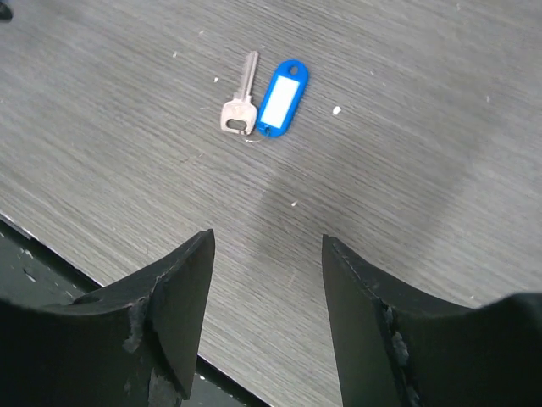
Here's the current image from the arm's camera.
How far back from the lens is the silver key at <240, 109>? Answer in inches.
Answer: 8in.
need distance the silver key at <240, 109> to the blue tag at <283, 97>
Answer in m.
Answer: 0.03m.
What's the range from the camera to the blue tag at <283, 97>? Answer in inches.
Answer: 8in.
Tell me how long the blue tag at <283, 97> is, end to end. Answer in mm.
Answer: 48mm.
